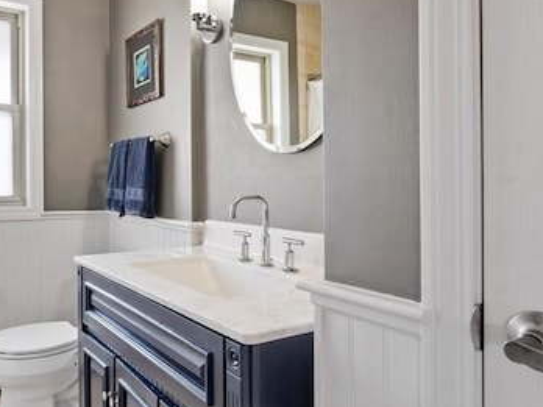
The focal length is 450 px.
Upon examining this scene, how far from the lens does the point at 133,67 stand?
2.36 m

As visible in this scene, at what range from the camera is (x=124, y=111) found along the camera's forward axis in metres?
2.52

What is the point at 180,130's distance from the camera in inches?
80.3

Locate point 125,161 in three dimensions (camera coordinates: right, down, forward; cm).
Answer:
(-77, -22, 227)

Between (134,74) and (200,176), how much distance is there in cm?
81

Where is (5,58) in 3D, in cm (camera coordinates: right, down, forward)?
(-155, -85, 238)

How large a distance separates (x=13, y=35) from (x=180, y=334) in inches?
89.0

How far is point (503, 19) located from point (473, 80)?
87mm

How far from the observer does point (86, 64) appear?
2.59m

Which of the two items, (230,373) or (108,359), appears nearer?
(230,373)

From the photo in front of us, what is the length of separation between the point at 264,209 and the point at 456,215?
0.85 metres

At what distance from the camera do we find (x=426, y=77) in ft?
2.46

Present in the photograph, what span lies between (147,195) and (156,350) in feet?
3.56

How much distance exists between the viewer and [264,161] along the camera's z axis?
5.56 ft

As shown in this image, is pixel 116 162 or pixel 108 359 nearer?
pixel 108 359

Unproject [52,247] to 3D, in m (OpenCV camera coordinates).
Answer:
(-1.30, 0.26, 2.50)

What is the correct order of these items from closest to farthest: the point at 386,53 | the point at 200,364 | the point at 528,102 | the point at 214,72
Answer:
the point at 528,102 → the point at 386,53 → the point at 200,364 → the point at 214,72

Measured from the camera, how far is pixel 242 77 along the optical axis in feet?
5.78

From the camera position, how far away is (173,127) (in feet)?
6.82

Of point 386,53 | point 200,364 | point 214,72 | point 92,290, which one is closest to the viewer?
point 386,53

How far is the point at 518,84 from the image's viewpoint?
0.70 meters

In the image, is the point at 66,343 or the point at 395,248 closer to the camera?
the point at 395,248

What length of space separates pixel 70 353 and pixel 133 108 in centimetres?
130
